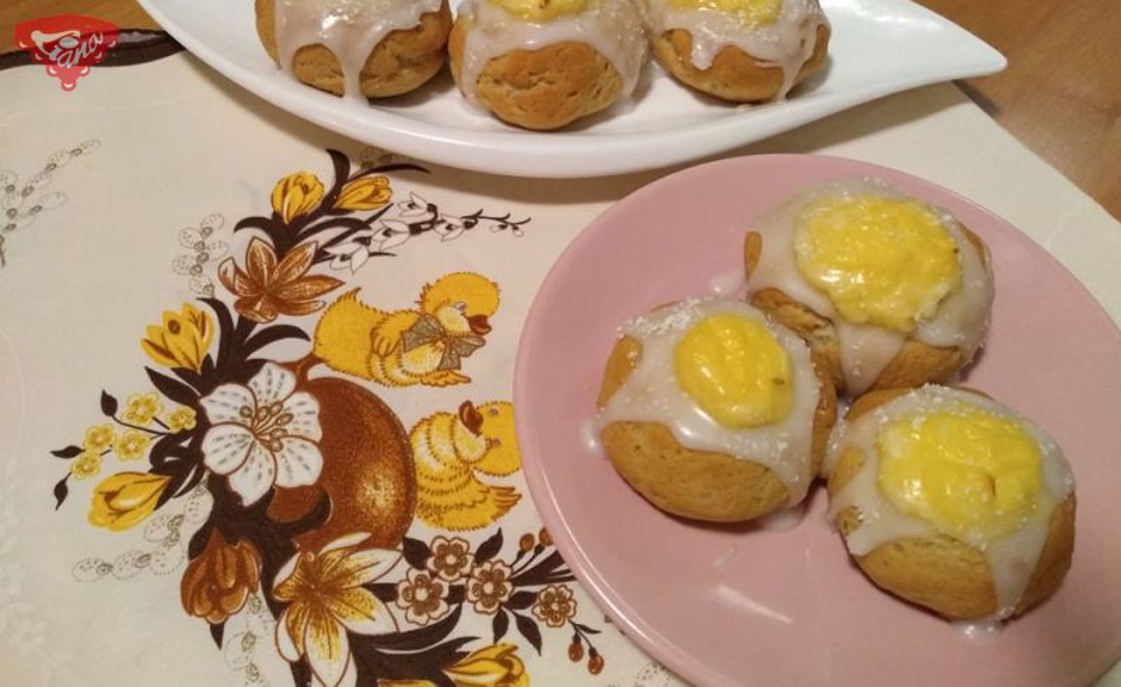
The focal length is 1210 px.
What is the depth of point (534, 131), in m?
0.47
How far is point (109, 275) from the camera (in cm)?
44.5
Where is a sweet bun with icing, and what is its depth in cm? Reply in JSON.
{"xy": [953, 501], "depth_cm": 34.6}
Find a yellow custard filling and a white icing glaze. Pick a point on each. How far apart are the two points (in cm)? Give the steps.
Yellow custard filling: pixel (877, 258), depth ≈ 38.2 cm
White icing glaze: pixel (907, 526), depth ≈ 34.9 cm
Difference in the image plane ≈ 7.9 cm
Depth difference = 38.2 - 34.9 = 3.3 cm
Distance = √(difference in the image plane² + depth difference²) = √(7.9² + 3.3²) = 8.6 cm
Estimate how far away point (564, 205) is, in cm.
47.6
